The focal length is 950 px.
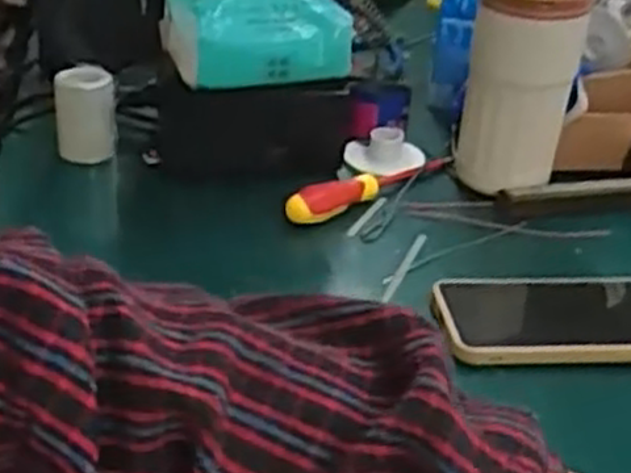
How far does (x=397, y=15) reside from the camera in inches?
47.45

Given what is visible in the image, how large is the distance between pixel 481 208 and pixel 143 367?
50.4cm

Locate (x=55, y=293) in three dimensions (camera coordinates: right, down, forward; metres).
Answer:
(-0.074, 0.016, 0.266)

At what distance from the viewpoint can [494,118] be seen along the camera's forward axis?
0.719 meters

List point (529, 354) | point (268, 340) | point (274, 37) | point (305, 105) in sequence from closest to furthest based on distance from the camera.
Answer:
point (268, 340), point (529, 354), point (274, 37), point (305, 105)

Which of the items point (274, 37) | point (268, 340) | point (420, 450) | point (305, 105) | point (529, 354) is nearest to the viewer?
point (420, 450)

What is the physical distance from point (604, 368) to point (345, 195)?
0.228m

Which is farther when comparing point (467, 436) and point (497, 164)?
point (497, 164)

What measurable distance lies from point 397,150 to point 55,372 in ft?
1.825

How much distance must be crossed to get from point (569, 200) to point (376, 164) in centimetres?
15.1

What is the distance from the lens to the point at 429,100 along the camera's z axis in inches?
35.74

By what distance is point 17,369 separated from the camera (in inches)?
10.04

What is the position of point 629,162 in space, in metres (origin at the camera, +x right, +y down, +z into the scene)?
(0.246, -0.057, 0.783)

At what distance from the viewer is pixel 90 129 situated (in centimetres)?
72.7

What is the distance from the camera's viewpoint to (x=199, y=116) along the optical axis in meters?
0.803

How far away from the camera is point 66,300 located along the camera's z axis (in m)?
0.267

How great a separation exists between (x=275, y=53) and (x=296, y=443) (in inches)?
17.52

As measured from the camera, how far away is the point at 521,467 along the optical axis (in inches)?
10.68

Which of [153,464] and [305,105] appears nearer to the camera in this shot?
[153,464]

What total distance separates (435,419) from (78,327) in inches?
4.05

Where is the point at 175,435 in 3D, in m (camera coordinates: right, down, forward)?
(-0.040, 0.056, 0.263)

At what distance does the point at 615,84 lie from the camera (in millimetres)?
786
